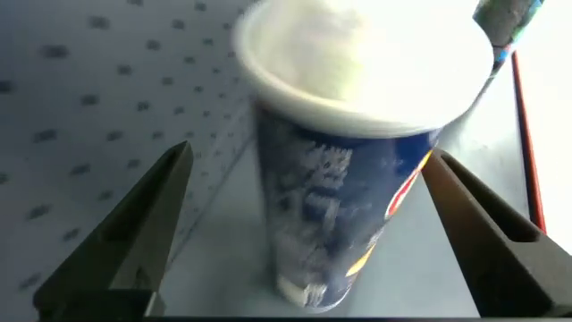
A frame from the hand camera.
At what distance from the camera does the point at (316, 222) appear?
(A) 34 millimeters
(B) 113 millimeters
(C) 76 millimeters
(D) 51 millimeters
B
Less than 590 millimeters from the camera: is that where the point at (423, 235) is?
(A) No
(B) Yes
B
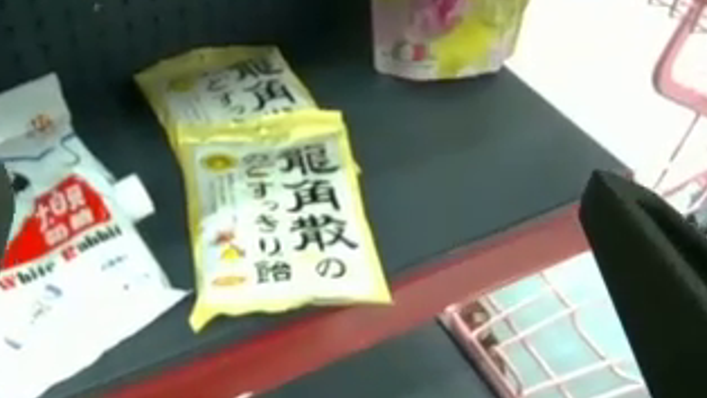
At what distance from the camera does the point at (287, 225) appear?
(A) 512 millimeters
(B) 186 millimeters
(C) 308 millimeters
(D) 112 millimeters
A
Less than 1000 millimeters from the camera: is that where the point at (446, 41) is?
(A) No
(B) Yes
B
